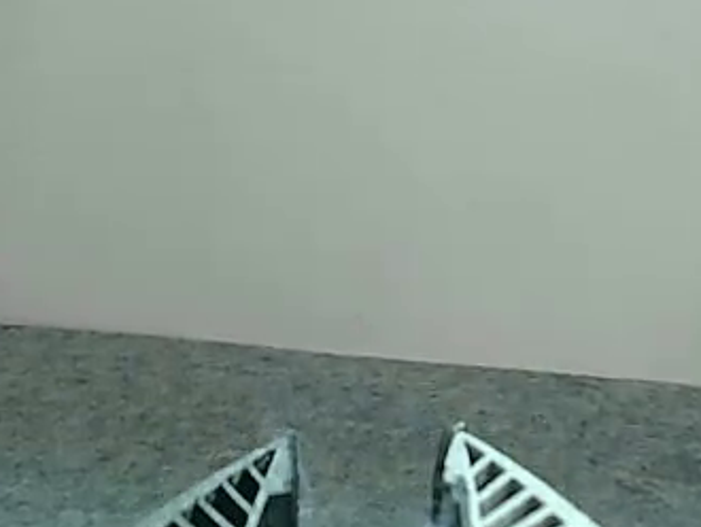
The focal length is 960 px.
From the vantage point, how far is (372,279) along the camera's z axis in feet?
1.26

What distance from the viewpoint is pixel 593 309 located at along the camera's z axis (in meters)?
0.37

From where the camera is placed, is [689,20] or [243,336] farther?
[243,336]

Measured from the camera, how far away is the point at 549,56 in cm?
33.9

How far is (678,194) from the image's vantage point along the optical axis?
0.35 metres

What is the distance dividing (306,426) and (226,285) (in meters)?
0.08

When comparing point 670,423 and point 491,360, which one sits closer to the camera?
point 670,423

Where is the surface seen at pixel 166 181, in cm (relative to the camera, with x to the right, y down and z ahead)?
(-7.3, -3.3, 38.6)

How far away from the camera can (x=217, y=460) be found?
0.33m

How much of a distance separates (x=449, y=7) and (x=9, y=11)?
0.545 ft

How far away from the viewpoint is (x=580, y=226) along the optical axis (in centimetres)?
36.0

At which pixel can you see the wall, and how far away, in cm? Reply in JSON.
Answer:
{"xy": [351, 58], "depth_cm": 35.2}

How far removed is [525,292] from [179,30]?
0.16 meters

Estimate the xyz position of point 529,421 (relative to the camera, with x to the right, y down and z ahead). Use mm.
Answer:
(66, 58, 348)

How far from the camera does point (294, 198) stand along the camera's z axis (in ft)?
1.24

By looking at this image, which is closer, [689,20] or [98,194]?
[689,20]

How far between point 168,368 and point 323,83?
130mm

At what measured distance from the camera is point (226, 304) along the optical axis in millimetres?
402
